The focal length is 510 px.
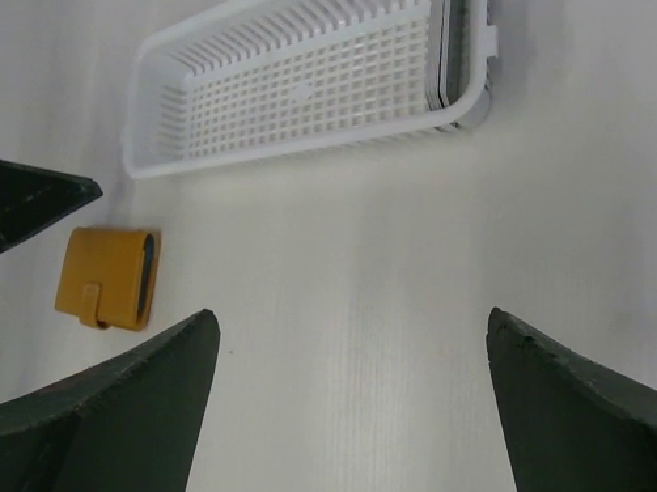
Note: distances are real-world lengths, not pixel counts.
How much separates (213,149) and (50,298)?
24.7 centimetres

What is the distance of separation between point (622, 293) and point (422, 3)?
19.1 centimetres

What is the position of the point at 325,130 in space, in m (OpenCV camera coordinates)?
(-0.002, -0.072, 0.320)

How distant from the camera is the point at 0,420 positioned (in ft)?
0.24

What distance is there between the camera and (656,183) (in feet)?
0.69

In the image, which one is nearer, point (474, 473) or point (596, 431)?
point (596, 431)

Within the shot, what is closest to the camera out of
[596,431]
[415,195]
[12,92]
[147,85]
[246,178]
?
[596,431]

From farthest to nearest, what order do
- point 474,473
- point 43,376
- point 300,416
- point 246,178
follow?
point 43,376 > point 246,178 > point 300,416 > point 474,473

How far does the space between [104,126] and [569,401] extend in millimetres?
482

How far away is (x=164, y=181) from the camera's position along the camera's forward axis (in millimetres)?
417

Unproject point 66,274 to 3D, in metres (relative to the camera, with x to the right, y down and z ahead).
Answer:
(-0.223, 0.024, 0.451)

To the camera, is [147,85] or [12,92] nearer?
[147,85]

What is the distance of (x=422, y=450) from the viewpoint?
260mm

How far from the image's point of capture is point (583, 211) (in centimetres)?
22.7

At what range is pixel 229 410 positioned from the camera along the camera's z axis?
0.34 m

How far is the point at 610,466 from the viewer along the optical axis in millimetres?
74

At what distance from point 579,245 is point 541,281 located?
2.4 cm

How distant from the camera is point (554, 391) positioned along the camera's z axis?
96mm

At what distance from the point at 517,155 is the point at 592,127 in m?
0.04

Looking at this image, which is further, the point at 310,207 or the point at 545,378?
the point at 310,207

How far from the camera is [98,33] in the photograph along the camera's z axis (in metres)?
0.51

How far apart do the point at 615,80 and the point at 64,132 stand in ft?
1.62

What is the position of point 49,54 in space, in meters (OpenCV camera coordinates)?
(-0.296, -0.204, 0.565)
